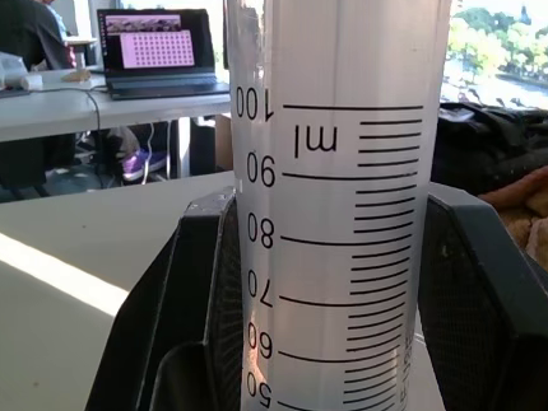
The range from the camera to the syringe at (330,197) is 77 mm.
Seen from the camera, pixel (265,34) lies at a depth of 75 mm.
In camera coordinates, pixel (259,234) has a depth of 85 mm.
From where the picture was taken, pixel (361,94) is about 73 mm away.
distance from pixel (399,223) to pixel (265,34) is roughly 36 mm
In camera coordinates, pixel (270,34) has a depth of 75 mm.
